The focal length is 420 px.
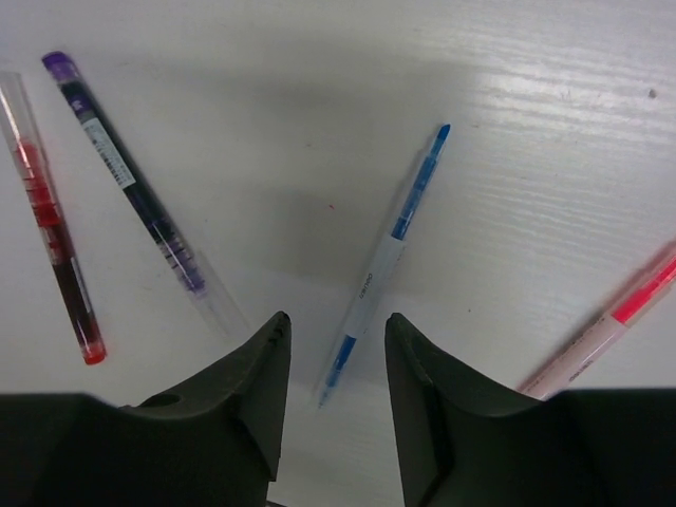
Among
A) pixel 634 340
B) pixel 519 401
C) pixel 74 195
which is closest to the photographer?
pixel 519 401

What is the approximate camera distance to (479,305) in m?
0.169

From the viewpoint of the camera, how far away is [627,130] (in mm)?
138

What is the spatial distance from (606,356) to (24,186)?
0.877 feet

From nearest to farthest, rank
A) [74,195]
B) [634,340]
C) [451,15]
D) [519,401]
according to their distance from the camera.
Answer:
[519,401] < [451,15] < [634,340] < [74,195]

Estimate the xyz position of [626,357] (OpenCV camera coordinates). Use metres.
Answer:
(0.113, 0.040, 0.164)

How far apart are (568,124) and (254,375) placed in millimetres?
131

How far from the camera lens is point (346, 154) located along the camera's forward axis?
0.522 feet

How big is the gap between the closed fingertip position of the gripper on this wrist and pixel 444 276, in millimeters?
49

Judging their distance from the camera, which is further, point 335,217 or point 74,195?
point 74,195

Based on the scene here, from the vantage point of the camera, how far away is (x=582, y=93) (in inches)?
5.39

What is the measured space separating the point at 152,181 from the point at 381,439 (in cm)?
16.0

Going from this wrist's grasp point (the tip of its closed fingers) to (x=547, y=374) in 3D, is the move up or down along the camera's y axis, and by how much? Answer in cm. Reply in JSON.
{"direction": "down", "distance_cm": 2.6}

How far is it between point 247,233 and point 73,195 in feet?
0.282

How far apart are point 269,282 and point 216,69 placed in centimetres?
8.9

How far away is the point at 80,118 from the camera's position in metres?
0.168

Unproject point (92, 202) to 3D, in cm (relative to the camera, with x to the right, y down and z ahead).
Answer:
(-11.5, -2.5, 18.9)

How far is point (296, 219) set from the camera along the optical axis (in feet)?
0.564

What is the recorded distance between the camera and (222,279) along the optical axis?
0.620 ft

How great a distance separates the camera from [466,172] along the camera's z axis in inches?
6.02

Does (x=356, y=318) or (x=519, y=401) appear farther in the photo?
(x=356, y=318)

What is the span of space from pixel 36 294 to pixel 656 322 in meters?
0.286

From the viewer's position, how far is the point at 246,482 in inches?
3.02

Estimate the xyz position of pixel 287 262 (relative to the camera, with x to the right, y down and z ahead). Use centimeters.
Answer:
(-2.4, 0.3, 18.0)

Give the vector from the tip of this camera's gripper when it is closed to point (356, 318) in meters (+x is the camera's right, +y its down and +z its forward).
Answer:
(0.008, 0.004, 0.032)

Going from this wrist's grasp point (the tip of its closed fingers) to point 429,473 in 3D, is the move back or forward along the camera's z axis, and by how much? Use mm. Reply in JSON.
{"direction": "back", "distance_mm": 76}

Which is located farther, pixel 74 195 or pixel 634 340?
pixel 74 195
